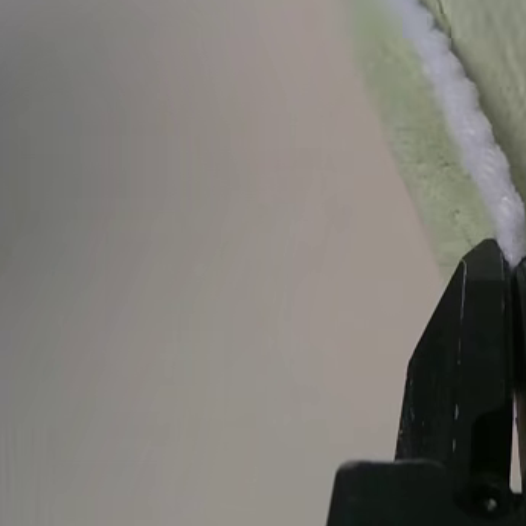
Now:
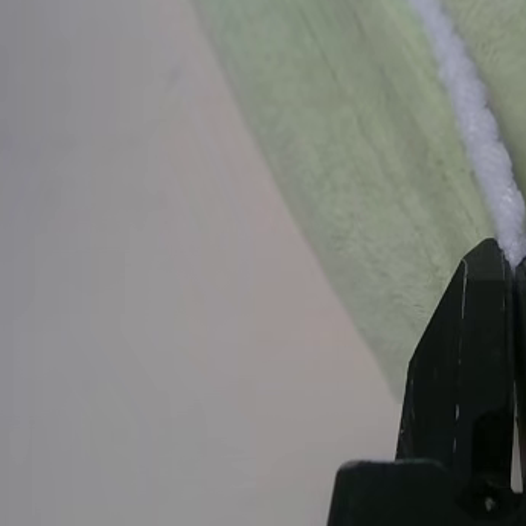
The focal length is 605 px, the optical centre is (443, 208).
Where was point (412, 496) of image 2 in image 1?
on the gripper
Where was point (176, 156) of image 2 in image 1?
[364, 201]
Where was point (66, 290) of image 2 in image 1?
[273, 346]
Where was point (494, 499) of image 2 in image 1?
on the gripper
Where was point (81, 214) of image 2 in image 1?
[281, 269]
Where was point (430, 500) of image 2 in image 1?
on the gripper
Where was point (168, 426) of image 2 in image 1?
hidden
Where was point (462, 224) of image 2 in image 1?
out of view
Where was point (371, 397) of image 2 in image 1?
out of view
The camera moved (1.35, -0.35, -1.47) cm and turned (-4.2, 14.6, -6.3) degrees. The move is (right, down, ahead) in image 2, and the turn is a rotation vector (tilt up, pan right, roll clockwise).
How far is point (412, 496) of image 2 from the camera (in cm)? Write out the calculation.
Same point in image 1: it moves with the camera, so can't triangulate
Depth ≈ 6.2 cm
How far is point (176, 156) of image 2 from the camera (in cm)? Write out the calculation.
Same point in image 1: (364, 201)
Lens distortion: small
Corrected for the turn = (364, 201) rotated by (4.2, -14.6, 6.3) degrees = (202, 136)
Parallax in x = 202 - 176 = 26 px
Pixels from centre = 202 - 443 = -241 px
Depth = (focal length × move right - pixels from centre × move ahead) / parallax = (605 × 1.35 - (-241) × (-1.47)) / 26 = (816.75 - 354.27) / 26 = 462.48 / 26 = 17.8 cm
